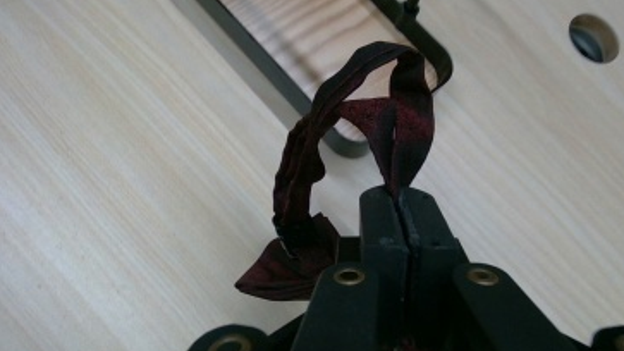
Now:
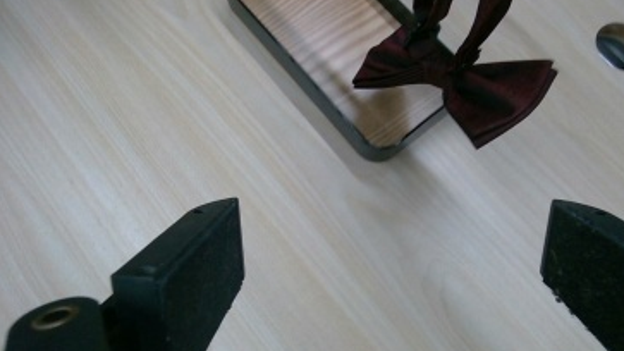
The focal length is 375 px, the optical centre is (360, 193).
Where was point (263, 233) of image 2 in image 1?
[223, 243]
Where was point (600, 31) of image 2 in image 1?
[572, 22]
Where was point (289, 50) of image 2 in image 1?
[247, 28]
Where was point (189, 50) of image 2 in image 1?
[122, 23]
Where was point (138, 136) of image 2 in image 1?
[56, 128]
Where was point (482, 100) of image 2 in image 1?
moved
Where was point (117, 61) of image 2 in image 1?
[22, 31]
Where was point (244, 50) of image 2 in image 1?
[192, 26]
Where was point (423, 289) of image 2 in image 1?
hidden
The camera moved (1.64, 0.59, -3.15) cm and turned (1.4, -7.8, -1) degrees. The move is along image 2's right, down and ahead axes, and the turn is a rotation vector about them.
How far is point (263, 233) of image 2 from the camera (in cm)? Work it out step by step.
Same point in image 1: (223, 243)
Lens distortion: small
Without the rotation = (223, 243) rotated by (-1.4, 7.8, 1) degrees = (277, 248)
Shift in y = 248 − 233 = 15 px
Pixels from centre = 248 − 193 = 55 px
Depth = (focal length × move down − pixels from centre × move ahead) ÷ shift = (375 × 0.59 − 55 × (-3.15)) ÷ 15 = (221.25 − (-173.25)) ÷ 15 = 394.5 ÷ 15 = 26.3 cm
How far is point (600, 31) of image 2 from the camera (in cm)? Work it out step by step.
Same point in image 1: (572, 22)
Lens distortion: small
Without the rotation = (572, 22) rotated by (-1.4, 7.8, 1) degrees = (646, 22)
Shift in x = 646 − 600 = 46 px
Pixels from centre = 646 − 360 = 286 px
Depth = (focal length × move right − pixels from centre × move ahead) ÷ shift = (375 × 1.64 − 286 × (-3.15)) ÷ 46 = (615 − (-900.9)) ÷ 46 = 1515.9 ÷ 46 = 33.0 cm
